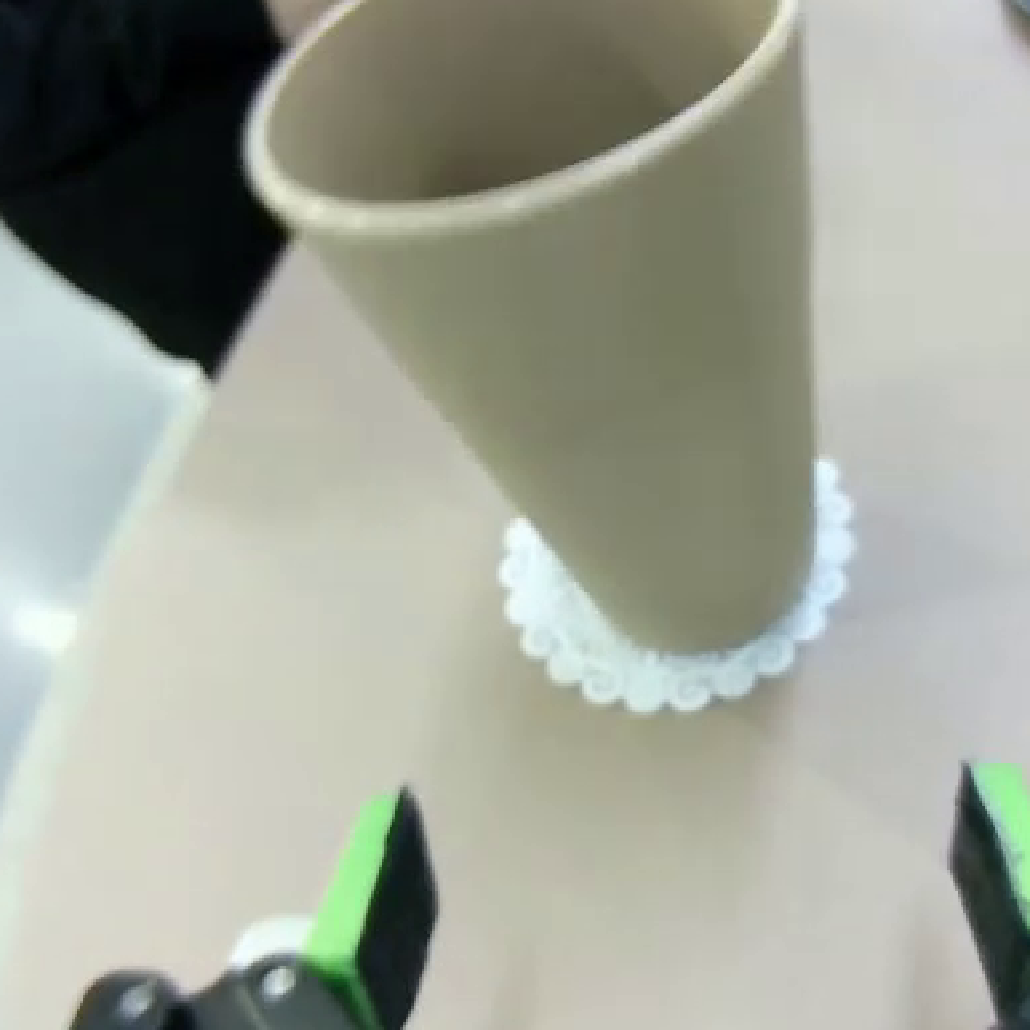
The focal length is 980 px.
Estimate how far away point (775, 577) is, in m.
0.226
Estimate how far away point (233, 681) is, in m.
0.281
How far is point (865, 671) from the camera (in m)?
0.237
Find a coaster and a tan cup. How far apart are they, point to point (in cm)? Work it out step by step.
Coaster: pixel (572, 639), depth ≈ 26.1 cm
Tan cup: pixel (537, 145), depth ≈ 19.4 cm
Gap across the image ≈ 11.2 cm
Depth gap = 26.1 - 19.4 = 6.7 cm
Straight-line distance = √(gap across the image² + depth gap²) = √(11.2² + 6.7²) = 13.1 cm
